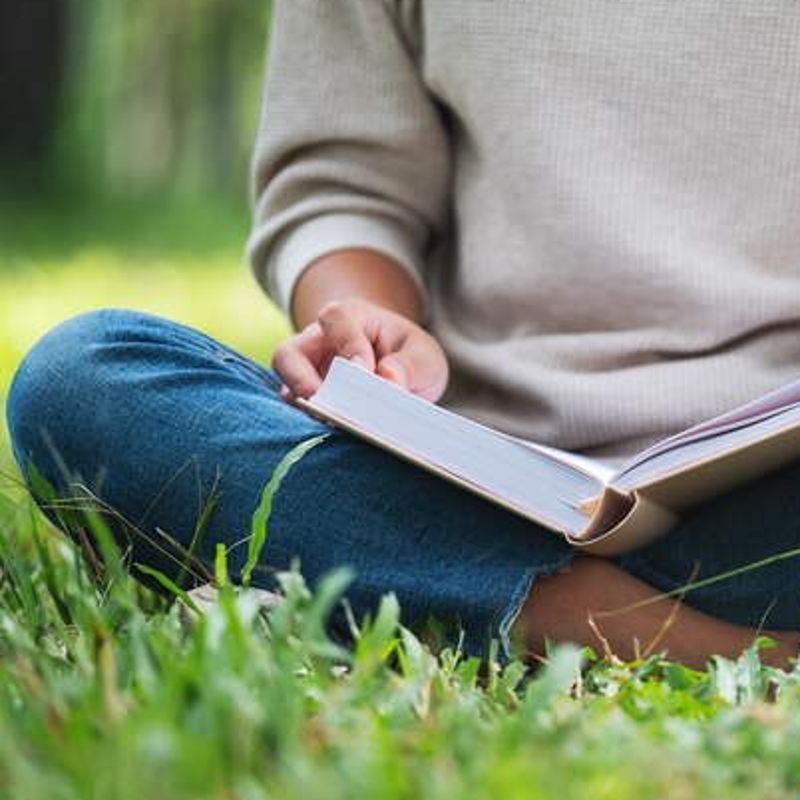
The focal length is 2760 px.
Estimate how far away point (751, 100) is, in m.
1.768
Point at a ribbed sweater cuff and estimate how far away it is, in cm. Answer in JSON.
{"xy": [335, 241], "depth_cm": 187.8}
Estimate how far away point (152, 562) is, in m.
1.661
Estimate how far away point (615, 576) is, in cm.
159.4
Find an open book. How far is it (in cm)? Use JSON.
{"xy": [592, 484], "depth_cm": 152.2}
